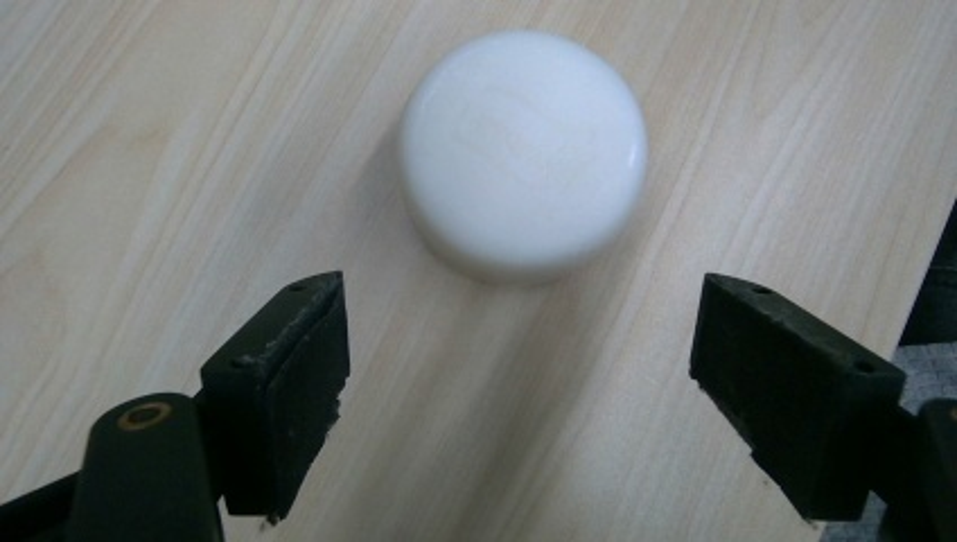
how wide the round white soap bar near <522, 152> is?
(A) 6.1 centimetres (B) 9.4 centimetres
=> A
